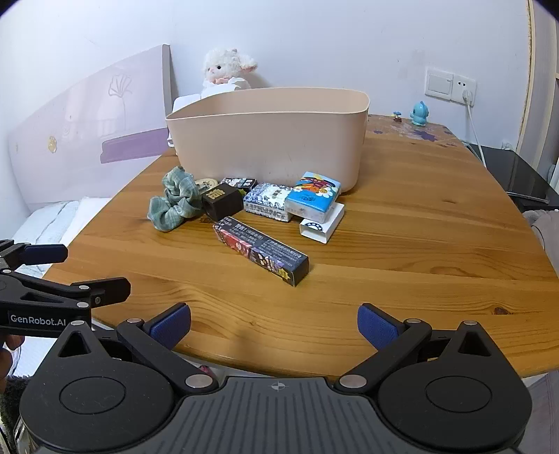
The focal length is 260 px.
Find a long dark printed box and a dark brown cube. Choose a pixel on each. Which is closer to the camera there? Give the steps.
Long dark printed box: pixel (262, 250), depth ≈ 25.1 cm
Dark brown cube: pixel (222, 201), depth ≈ 31.8 cm
Compare the depths: 25.1 < 31.8
Answer: long dark printed box
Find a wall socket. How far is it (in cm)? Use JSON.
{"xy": [451, 86], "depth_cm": 54.7}
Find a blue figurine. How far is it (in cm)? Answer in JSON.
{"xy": [418, 114], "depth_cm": 59.1}
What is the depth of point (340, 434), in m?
0.04
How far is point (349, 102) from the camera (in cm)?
41.2
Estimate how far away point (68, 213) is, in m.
0.95
